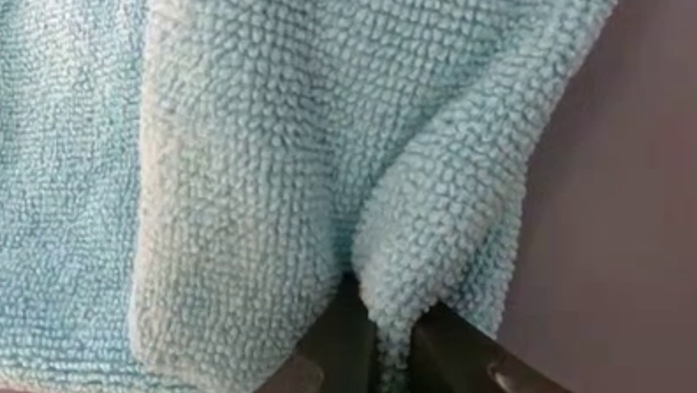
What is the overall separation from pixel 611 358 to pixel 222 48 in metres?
0.09

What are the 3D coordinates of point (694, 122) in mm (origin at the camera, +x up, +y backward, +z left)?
(13, -103, -61)

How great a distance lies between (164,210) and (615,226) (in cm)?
8.1

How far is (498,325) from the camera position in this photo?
10.2 cm

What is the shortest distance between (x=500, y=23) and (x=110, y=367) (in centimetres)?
10.0

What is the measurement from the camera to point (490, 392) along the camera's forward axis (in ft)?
0.21

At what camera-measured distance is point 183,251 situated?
10.0cm

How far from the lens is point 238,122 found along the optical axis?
96 millimetres

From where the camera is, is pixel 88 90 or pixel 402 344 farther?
pixel 88 90

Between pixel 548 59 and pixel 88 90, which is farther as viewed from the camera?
pixel 88 90

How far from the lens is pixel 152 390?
11.2 cm

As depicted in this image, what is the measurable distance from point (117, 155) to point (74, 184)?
1.3cm

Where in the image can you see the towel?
[400, 291]

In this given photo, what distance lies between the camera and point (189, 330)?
0.10 metres

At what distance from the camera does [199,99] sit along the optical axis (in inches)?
3.80

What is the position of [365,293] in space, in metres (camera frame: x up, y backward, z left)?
(-0.016, -0.094, -0.003)

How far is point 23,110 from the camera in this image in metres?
0.14
